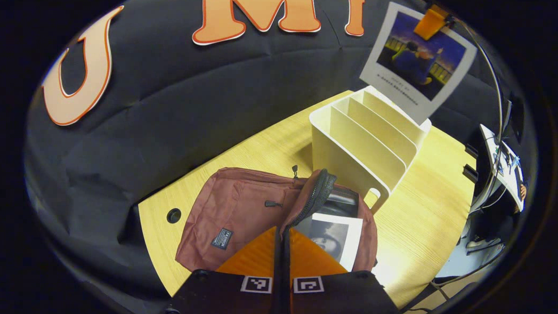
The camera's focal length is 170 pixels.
Question: The point at (x=275, y=200) vs the point at (x=203, y=145): is the first one nearer the camera? (yes/no)
Answer: Yes.

Question: For the log: distance between the point at (x=203, y=145) and the point at (x=187, y=97) (metres)?
Answer: 0.181m.

Question: Between the point at (x=220, y=185) and the point at (x=296, y=125), which is at greater depth?
Answer: The point at (x=296, y=125).

Question: What is the direct line distance between the point at (x=220, y=185) and the point at (x=287, y=44) (metres)?
Answer: 0.444m.

